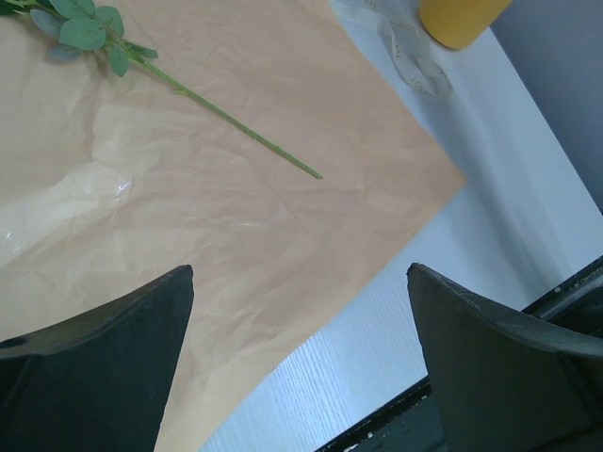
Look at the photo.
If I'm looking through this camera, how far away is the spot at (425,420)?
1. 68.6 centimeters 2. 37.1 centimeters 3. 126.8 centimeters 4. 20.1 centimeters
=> 2. 37.1 centimeters
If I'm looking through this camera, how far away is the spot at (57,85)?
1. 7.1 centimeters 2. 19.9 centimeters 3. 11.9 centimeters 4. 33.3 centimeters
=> 4. 33.3 centimeters
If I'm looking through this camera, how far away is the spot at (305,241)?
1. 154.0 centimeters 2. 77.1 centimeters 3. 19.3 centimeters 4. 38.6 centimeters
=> 4. 38.6 centimeters
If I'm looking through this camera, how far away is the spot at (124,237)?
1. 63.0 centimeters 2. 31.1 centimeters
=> 2. 31.1 centimeters
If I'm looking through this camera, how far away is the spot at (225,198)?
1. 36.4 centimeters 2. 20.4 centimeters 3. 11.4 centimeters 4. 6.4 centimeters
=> 1. 36.4 centimeters
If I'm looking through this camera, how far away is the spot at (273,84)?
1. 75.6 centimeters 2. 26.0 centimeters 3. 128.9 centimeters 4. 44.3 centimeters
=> 4. 44.3 centimeters
